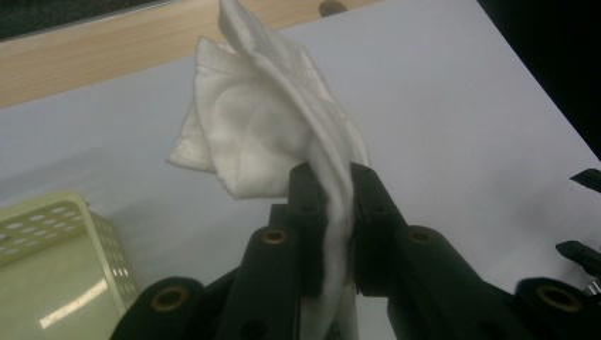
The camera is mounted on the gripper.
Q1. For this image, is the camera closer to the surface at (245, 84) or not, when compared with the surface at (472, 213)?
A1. Yes.

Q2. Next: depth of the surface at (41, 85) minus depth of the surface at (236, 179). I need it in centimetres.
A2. 24.6cm.

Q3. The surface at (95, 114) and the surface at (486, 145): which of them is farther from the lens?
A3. The surface at (486, 145).

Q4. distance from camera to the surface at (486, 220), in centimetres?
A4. 40.5cm.

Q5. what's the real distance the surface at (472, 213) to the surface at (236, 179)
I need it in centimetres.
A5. 38.9cm.

